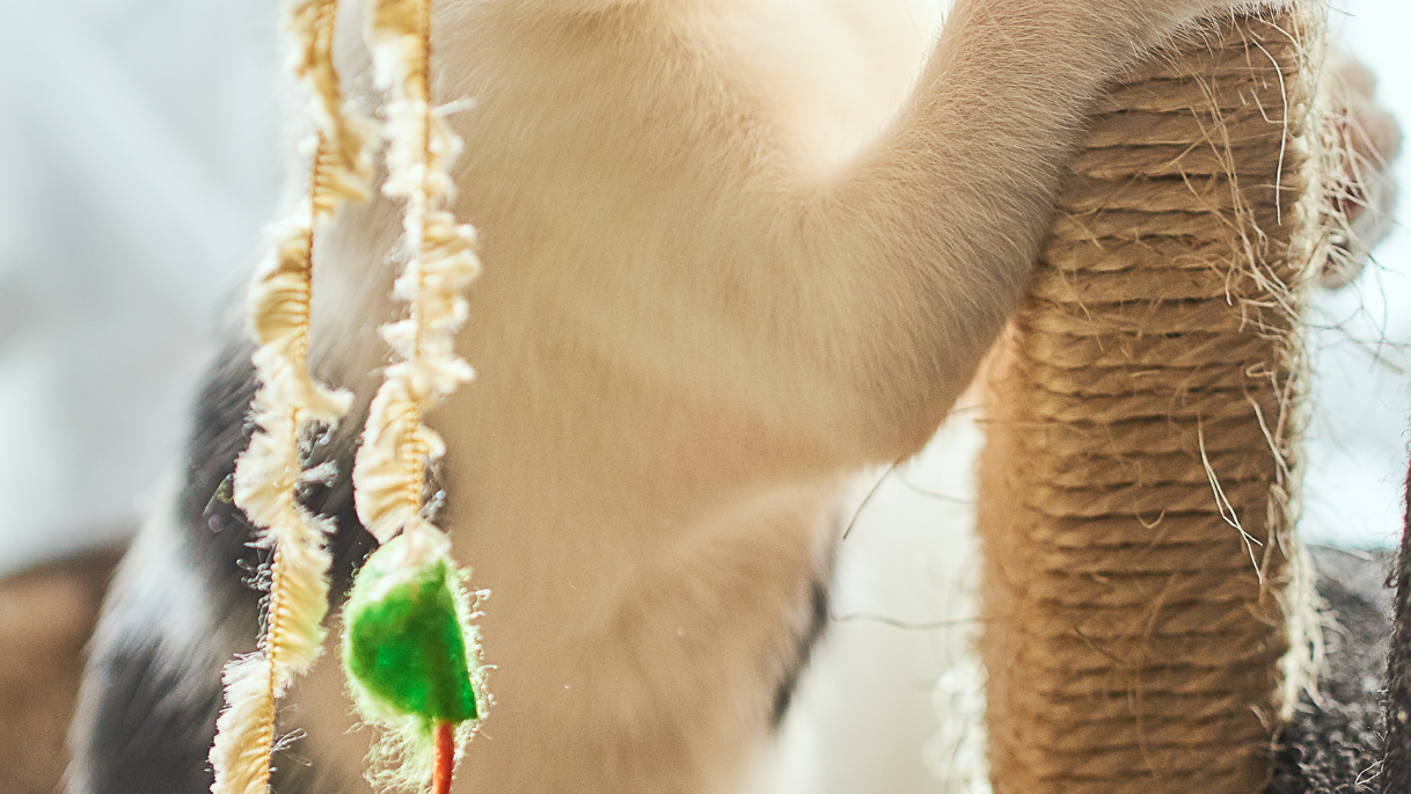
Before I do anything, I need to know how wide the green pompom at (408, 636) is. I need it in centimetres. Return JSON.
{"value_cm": 1.5}
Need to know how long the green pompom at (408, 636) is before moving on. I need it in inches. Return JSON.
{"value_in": 0.9}
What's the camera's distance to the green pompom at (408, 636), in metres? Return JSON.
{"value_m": 0.263}
